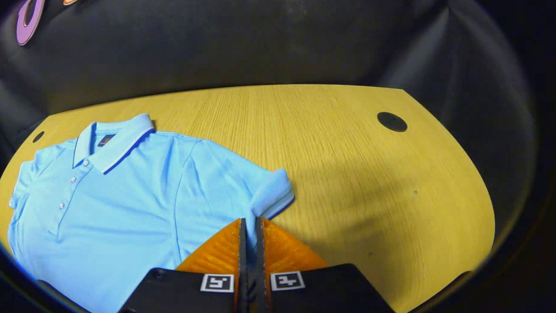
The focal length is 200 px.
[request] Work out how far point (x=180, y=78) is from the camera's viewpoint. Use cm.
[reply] 29.8 centimetres
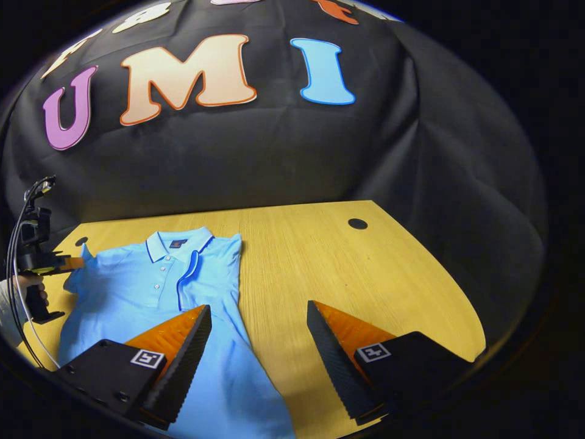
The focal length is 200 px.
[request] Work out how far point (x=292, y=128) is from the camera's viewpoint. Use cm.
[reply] 45.4 centimetres
